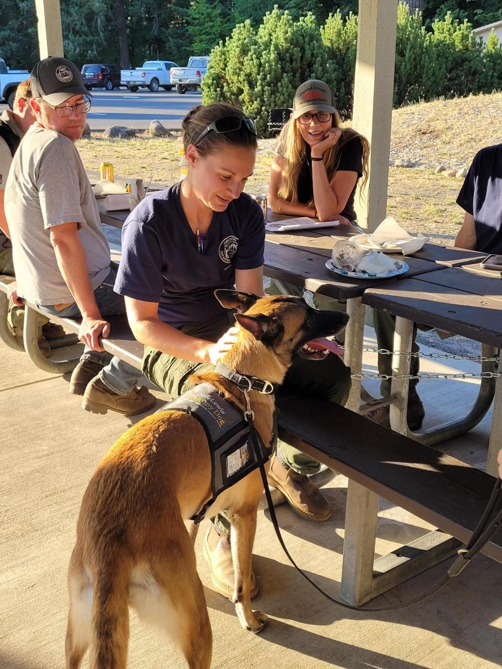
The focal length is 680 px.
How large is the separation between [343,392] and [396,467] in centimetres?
63

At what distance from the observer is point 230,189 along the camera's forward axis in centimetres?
256

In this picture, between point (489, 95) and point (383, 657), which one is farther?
point (489, 95)

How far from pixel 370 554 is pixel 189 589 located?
0.93 meters

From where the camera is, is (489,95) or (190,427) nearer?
(190,427)

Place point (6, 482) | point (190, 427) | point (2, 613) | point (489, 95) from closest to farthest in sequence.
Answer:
point (190, 427)
point (2, 613)
point (6, 482)
point (489, 95)

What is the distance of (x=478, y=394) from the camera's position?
13.3 feet

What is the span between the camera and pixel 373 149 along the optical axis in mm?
4723

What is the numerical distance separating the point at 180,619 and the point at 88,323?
1.81 m

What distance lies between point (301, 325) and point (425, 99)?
18.2 m

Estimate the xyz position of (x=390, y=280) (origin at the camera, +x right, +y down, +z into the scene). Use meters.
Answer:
(0.59, -0.23, 2.88)

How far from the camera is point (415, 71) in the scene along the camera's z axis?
60.3 ft

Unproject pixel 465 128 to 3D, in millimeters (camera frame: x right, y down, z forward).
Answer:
(4601, -4422, 14648)

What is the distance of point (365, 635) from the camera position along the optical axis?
8.09 feet

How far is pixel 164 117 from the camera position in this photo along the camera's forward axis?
922 inches

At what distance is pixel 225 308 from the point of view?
3.00 meters

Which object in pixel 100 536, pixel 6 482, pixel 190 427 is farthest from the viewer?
pixel 6 482

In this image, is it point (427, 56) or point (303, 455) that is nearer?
point (303, 455)

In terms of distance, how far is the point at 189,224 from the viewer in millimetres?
2727

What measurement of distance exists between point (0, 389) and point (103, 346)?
4.64 ft

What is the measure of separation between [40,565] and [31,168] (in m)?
1.89

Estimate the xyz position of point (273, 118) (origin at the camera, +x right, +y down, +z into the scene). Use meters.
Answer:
(0.23, -2.22, 7.03)

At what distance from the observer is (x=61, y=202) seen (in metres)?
3.35
